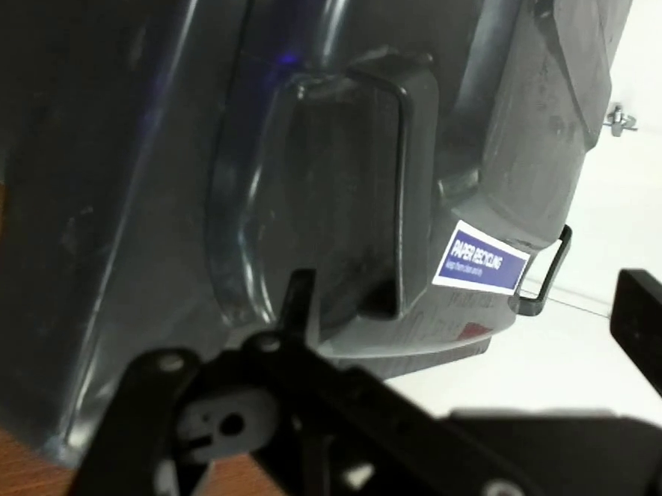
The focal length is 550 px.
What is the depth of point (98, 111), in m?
0.164
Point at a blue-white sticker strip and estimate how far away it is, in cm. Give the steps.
Pixel: (481, 260)
Edges: (472, 290), (494, 239)
Apparent span = √((494 - 472)² + (290 - 239)²) = 56 px
Physical span ≈ 3.3 cm
Distance from the camera = focal length · physical span / apparent span = 550 · 3.3 / 56 = 32.4 cm
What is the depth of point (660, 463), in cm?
7.5
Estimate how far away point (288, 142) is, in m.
0.182
